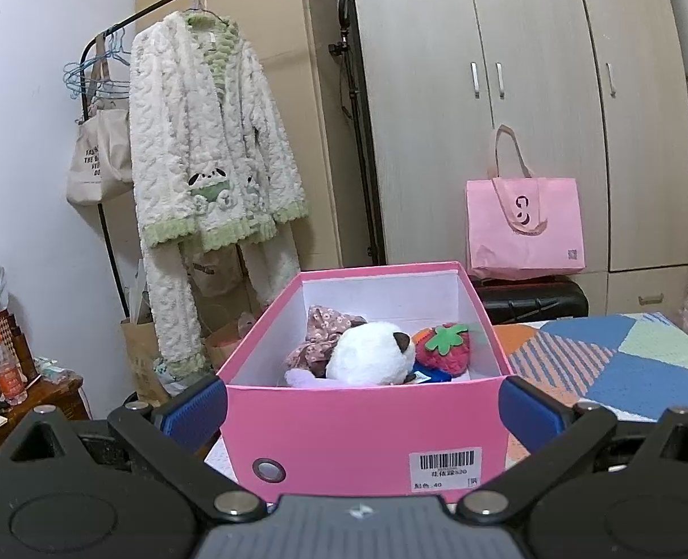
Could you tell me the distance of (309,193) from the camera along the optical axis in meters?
1.34

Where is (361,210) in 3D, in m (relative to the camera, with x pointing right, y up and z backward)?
(0.063, 0.245, -1.494)

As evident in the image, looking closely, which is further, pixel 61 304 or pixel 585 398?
pixel 61 304

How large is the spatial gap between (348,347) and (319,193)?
102.6 centimetres

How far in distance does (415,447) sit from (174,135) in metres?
0.87

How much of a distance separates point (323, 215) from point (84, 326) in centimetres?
91.8

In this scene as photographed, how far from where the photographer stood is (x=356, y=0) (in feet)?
3.38

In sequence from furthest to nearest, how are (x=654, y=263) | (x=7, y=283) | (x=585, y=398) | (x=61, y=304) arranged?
1. (x=61, y=304)
2. (x=654, y=263)
3. (x=7, y=283)
4. (x=585, y=398)

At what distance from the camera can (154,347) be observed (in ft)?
4.24

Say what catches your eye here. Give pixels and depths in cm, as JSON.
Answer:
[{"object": "pink box", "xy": [354, 436], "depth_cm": 26.0}]

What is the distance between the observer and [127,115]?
112.7cm

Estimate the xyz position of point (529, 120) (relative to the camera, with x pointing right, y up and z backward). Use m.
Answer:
(0.514, 0.447, -1.046)

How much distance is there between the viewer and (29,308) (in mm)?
1065

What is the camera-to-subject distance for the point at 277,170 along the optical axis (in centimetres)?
118.6

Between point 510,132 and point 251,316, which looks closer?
point 510,132

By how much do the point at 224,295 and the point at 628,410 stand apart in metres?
1.35

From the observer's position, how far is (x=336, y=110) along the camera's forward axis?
4.427ft

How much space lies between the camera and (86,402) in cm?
123.6
